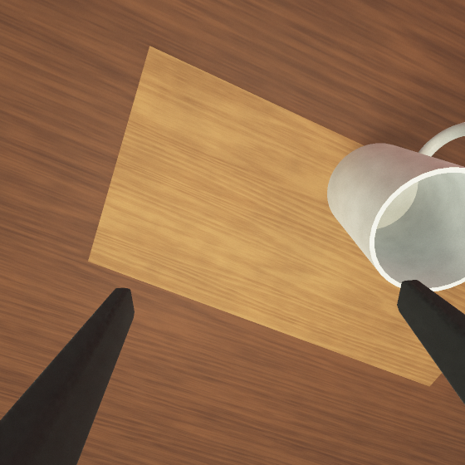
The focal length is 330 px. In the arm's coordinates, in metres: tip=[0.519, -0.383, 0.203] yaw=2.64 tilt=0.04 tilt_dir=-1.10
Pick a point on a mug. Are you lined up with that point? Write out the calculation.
Mug: at (413, 217)
Spot straight below the gripper: (249, 169)
Error right in the image ≈ 0.146 m
Error up in the image ≈ -0.043 m
Image right, in the arm's axes = (cos(yaw), sin(yaw)) = (cos(2.64), sin(2.64)) = (-0.877, 0.481)
Image up, in the arm's axes = (-sin(yaw), cos(yaw)) = (-0.481, -0.877)
Move = error right × image right + error up × image up = 0.146 × (-0.877, 0.481) + (-0.043) × (-0.481, -0.877) = (-0.107, 0.108) m
Goal = tip + move = (0.519, -0.383) + (-0.107, 0.108) = (0.412, -0.275) m
Length of the move = √((-0.107)² + 0.108²) = 0.152 m
Lined up (within 0.02 m)? 0.152 ≥ 0.02, so no
